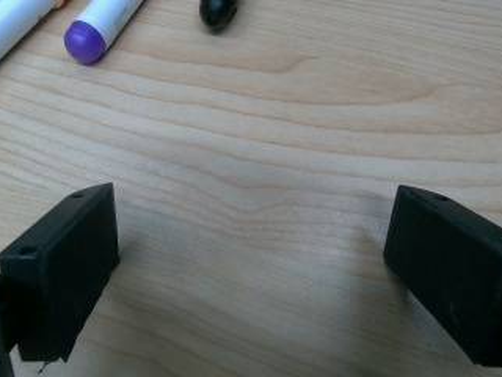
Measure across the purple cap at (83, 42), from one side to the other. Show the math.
Physical size ≈ 1.3 cm
Edges: (73, 55), (94, 30)
Size in the image = √((94 - 73)² + (55 - 30)²) = 33 px
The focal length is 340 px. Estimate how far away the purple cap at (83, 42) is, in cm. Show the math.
Depth = focal length · physical size / size in the image = 340 · 1.3 / 33 = 13.4 cm
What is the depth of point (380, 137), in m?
0.12
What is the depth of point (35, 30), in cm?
14.9
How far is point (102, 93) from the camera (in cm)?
13.2
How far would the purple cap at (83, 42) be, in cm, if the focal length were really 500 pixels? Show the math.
Depth = focal length · physical size / size in the image = 500 · 1.3 / 33 = 19.7 cm
